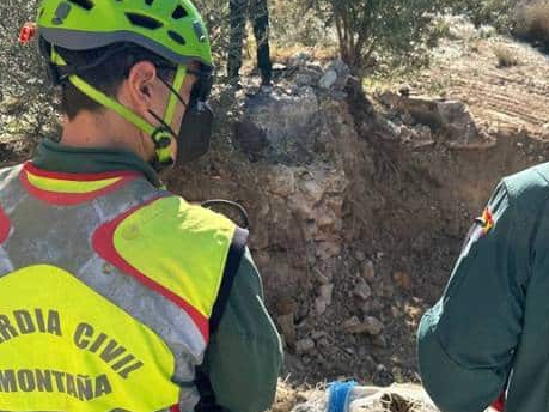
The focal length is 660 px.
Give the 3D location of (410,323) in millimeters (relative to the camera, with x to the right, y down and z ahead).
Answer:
(1371, 1182, 6545)

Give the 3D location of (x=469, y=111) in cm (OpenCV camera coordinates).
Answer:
(238, -115, 781)

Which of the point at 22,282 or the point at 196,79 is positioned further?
the point at 196,79

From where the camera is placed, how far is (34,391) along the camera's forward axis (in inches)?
55.5

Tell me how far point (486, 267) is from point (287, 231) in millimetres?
5081

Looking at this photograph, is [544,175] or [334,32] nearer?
[544,175]

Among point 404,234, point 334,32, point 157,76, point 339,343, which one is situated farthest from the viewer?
point 334,32

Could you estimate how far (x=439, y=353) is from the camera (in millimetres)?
1390

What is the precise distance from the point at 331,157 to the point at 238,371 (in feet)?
18.0

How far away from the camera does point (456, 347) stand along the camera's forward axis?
1.36 meters

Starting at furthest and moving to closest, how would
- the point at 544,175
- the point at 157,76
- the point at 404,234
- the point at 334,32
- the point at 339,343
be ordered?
1. the point at 334,32
2. the point at 404,234
3. the point at 339,343
4. the point at 157,76
5. the point at 544,175

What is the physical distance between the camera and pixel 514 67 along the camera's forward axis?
1125 centimetres

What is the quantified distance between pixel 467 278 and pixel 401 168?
6.27 metres

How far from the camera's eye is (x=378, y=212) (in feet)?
24.0

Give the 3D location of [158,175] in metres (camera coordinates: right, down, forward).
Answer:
(-0.26, -0.07, 1.52)

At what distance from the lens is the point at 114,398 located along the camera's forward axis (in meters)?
1.37

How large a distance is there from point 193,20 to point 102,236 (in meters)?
0.58

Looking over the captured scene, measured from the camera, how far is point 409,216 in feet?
24.3

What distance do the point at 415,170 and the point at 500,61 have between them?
4987 millimetres

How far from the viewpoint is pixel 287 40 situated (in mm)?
8413

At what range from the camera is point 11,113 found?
5.98m

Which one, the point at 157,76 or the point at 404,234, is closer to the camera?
the point at 157,76

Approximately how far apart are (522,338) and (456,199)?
254 inches
